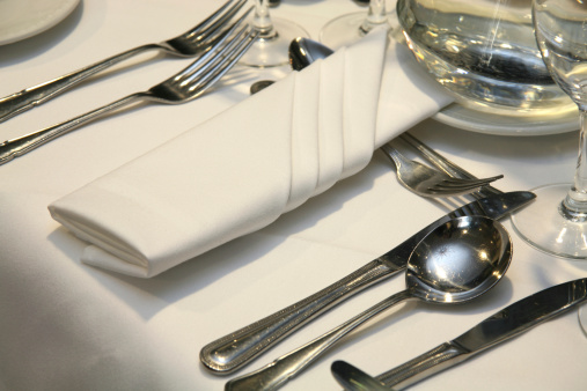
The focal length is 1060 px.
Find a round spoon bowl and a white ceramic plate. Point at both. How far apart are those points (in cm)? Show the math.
Round spoon bowl: pixel (459, 260), depth ≈ 56.9 cm
White ceramic plate: pixel (510, 120), depth ≈ 66.1 cm
Difference in the image plane ≈ 9.4 cm
Depth difference = 66.1 - 56.9 = 9.2 cm
Distance = sqrt(difference in the image plane^2 + depth difference^2) = sqrt(9.4^2 + 9.2^2) = 13.2 cm
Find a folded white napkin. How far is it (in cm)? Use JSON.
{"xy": [250, 159], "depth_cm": 60.9}
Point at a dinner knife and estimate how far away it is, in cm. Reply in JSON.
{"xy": [339, 290], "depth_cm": 55.8}
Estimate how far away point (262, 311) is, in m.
0.56
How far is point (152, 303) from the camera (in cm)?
56.0
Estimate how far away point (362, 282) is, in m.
0.56
